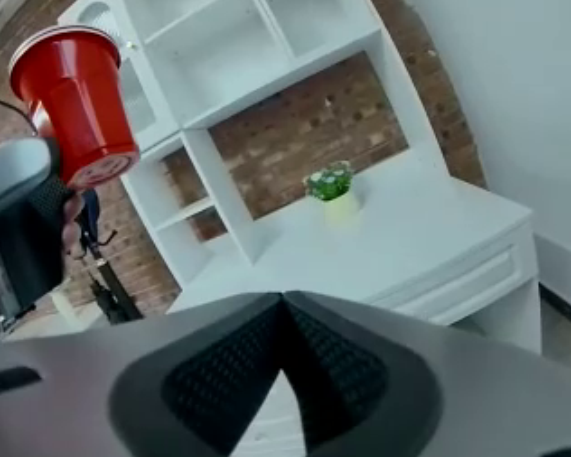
Which has more distance from the camera: pixel (268,197) or the cup at (76,102)? Answer in JSON.
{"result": "pixel (268,197)"}

How far is pixel (223,94) away from the cup at (76,102)? Give it in inches. Answer in JSON.
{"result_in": 37.4}

distance from camera to pixel (378,246)? Give it in inches. Answer in JSON.
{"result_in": 27.1}

Checking: how far is pixel (170,168) from pixel (268,197)? Give it in inches. Answer in JSON.
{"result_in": 17.9}

How long would a straight line from pixel (443,55) to pixel (228,176) be? Give it in inches. Answer in JSON.
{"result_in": 40.3}

Please tell me the depth of pixel (485,255) as seen from the camera. Give it in inches. Answer in JSON.
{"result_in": 19.6}

Determine whether pixel (443,55) is located at a distance greater than 10 inches from the camera. Answer in JSON.
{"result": true}

Which sits further from the lens, pixel (170,168) or pixel (223,94)? Answer in JSON.
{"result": "pixel (170,168)"}

